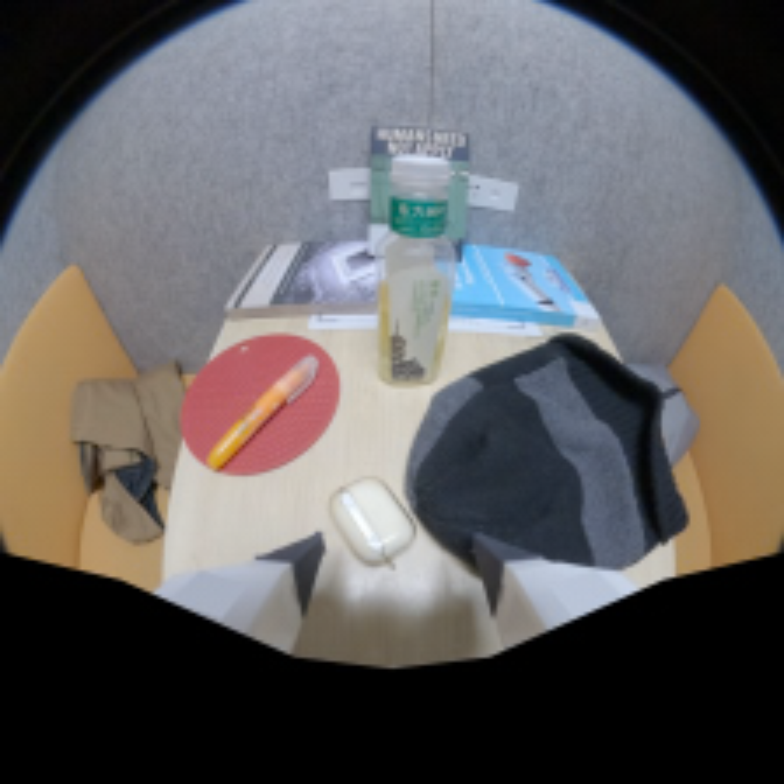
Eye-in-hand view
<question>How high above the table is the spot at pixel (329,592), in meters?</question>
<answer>0.000</answer>
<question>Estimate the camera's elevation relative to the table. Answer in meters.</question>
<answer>0.224</answer>
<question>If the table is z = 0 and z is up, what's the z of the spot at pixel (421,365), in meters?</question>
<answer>0.031</answer>
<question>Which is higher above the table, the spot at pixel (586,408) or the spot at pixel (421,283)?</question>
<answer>spot at pixel (421,283)</answer>
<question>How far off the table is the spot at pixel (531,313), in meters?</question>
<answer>0.015</answer>
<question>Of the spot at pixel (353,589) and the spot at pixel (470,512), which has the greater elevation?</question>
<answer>spot at pixel (470,512)</answer>
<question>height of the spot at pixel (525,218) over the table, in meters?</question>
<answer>0.088</answer>
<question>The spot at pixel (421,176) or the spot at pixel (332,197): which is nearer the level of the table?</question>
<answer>spot at pixel (332,197)</answer>
